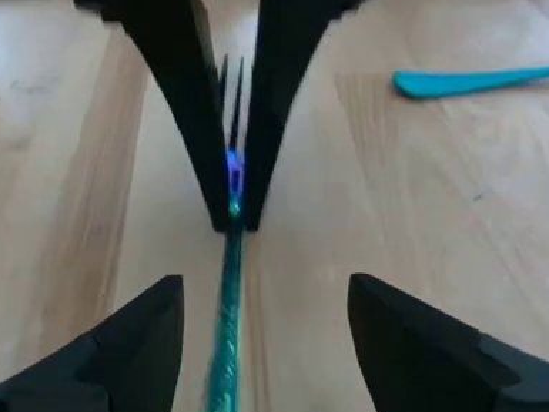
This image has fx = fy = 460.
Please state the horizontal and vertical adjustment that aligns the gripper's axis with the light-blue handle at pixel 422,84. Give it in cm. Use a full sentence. To center the light-blue handle at pixel 422,84 on the tool axis, the gripper moves 8.5 centimetres right and 3.6 centimetres up.
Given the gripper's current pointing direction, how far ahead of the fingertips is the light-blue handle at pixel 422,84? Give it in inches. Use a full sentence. The along-axis distance from the fingertips to the light-blue handle at pixel 422,84 works out to 5.0 inches.
